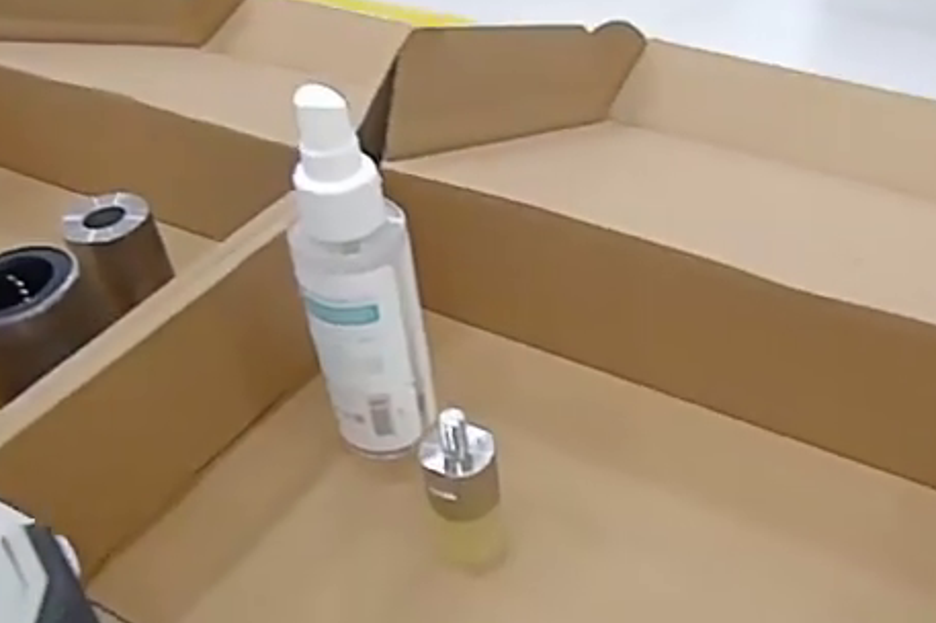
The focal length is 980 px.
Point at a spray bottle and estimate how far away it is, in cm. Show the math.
Position in the image: (353, 279)
Edge pixels: (295, 281), (411, 259)
Span in pixels = √((411 − 295)² + (281 − 259)²) = 118 px
Real span ≈ 3.9 cm
Distance from the camera = focal length × real span ÷ span in pixels = 980 × 3.9 ÷ 118 = 32.4 cm
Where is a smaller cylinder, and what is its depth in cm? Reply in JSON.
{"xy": [115, 236], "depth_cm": 36.9}
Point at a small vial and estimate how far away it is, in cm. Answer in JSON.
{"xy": [461, 496], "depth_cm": 32.7}
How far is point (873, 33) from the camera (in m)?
2.138
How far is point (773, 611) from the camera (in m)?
0.326
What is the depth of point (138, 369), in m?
0.342
